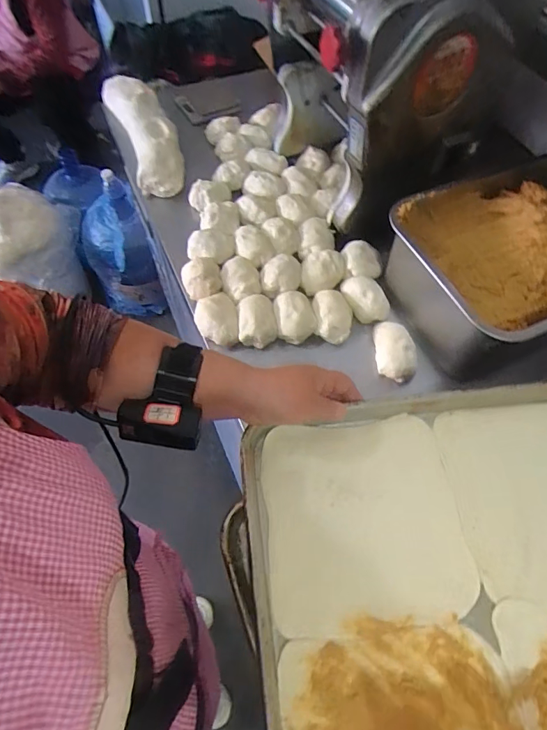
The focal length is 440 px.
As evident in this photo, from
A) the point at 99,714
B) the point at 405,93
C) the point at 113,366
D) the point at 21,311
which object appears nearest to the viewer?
the point at 99,714

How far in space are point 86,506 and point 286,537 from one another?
0.655ft

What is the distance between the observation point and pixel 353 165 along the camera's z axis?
0.654 m

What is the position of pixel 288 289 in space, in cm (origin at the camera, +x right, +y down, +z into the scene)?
(2.4, -12.0, 69.4)

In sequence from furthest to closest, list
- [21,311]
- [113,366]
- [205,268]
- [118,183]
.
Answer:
1. [118,183]
2. [205,268]
3. [113,366]
4. [21,311]

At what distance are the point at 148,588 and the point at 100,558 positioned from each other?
4.65 inches

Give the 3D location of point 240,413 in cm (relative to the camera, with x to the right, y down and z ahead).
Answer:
(-3.0, 4.5, 40.6)

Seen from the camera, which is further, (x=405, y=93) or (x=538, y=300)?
(x=538, y=300)

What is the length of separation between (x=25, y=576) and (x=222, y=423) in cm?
98.4

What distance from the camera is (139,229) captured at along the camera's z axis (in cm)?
127.4

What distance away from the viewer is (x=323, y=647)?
1.195 feet

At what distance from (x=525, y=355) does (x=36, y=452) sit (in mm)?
700

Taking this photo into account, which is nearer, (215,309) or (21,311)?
(21,311)

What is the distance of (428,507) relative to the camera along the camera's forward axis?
1.378ft

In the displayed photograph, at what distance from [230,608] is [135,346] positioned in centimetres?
97.8

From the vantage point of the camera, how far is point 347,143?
0.642 m

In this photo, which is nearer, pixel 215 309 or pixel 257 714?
pixel 215 309

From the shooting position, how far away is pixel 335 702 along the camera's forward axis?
1.135ft

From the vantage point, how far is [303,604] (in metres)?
0.382

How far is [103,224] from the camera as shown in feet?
4.355

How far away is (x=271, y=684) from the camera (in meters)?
0.333

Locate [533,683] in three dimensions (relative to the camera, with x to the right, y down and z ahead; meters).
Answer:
(0.209, 0.256, 0.351)

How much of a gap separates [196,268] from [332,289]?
219mm
